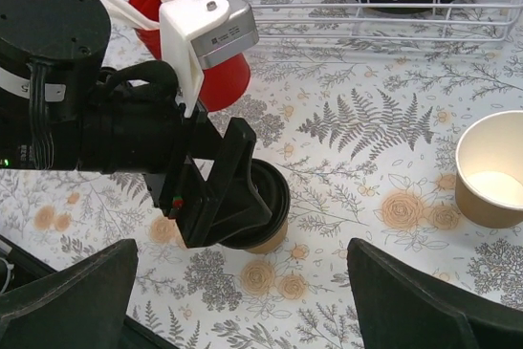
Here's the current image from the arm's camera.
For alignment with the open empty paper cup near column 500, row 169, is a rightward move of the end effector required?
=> Yes.
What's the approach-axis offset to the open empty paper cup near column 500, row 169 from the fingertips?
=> About 17.9 centimeters along the axis.
